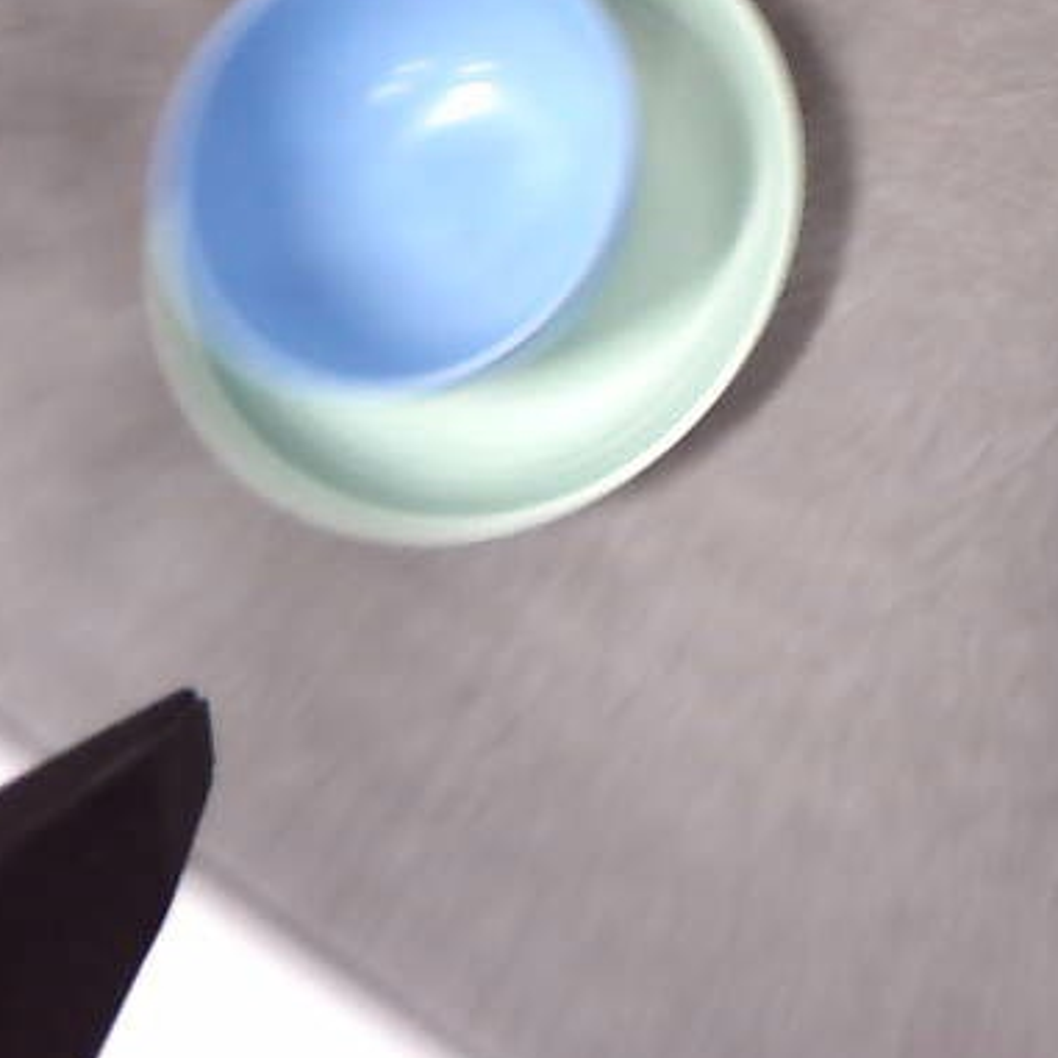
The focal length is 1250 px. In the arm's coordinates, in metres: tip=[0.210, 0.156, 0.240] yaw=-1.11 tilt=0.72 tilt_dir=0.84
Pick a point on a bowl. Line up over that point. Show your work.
Bowl: pixel (398, 145)
Where the gripper would land: (925, 773)
Error right in the picture ≈ -0.147 m
Error up in the picture ≈ 0.183 m
Picture right, in the arm's axes = (cos(yaw), sin(yaw)) = (cos(-1.11), sin(-1.11)) = (0.445, -0.896)
Picture up, in the arm's axes = (-sin(yaw), cos(yaw)) = (0.896, 0.445)
Move = error right × picture right + error up × picture up = -0.147 × (0.445, -0.896) + 0.183 × (0.896, 0.445) = (0.099, 0.213) m
New position = tip + move = (0.210, 0.156) + (0.099, 0.213) = (0.309, 0.369) m
Length of the move = √(0.099² + 0.213²) = 0.235 m
Lined up to begin with (within 0.02 m)? 0.235 ≥ 0.02, so no
